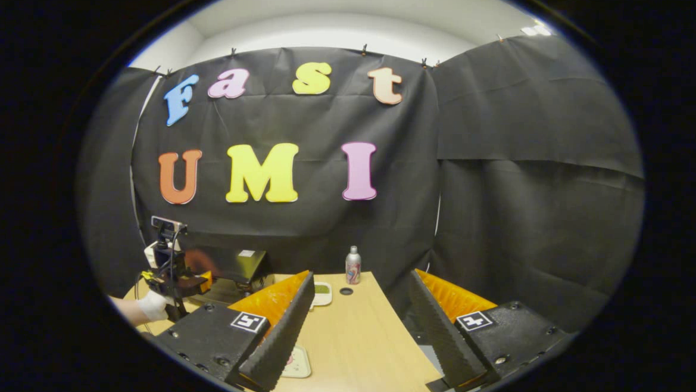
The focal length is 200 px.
Input: Find the wooden table and give the pixel.
Output: x=357, y=338
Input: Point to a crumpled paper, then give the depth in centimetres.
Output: not visible
